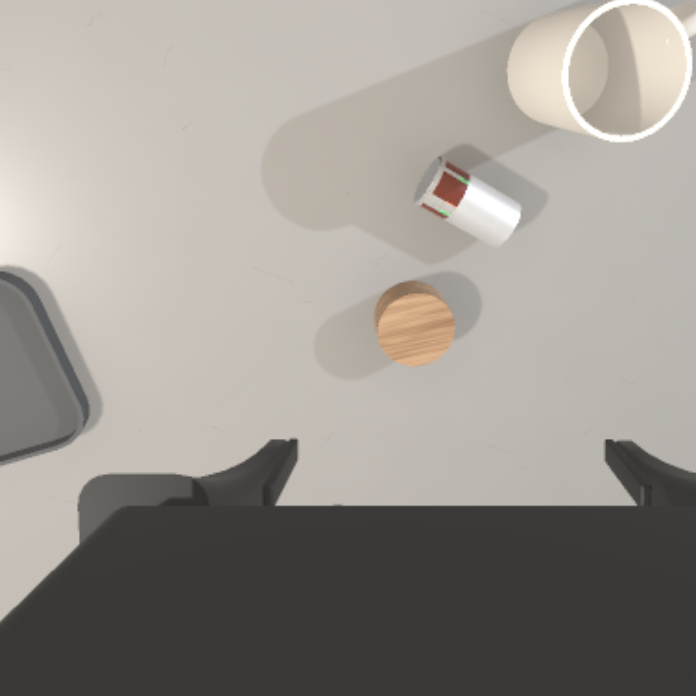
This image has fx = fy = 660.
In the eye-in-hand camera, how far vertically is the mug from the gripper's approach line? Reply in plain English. Looks like 5.6 in up.
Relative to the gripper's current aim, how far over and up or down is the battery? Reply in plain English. Slide 0.9 in right and 2.2 in up.
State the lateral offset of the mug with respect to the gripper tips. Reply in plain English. Around 4.4 in right.
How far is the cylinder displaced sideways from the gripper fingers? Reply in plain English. Around 0.4 in left.
